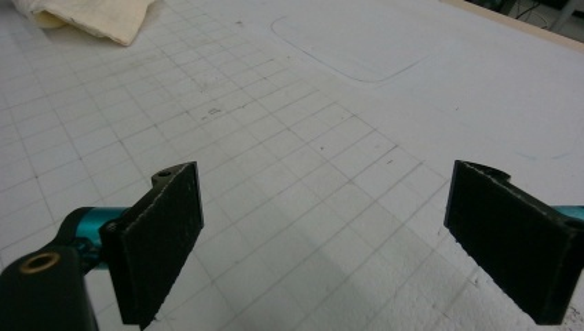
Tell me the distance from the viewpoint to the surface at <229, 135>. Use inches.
7.9 in
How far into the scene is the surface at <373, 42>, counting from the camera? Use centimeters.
29.8 cm
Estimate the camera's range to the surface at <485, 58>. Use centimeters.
28.8 cm
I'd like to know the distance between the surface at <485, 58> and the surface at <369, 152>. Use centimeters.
18.9 cm
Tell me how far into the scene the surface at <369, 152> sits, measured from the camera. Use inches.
7.8 in
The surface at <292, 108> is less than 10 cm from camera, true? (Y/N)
N
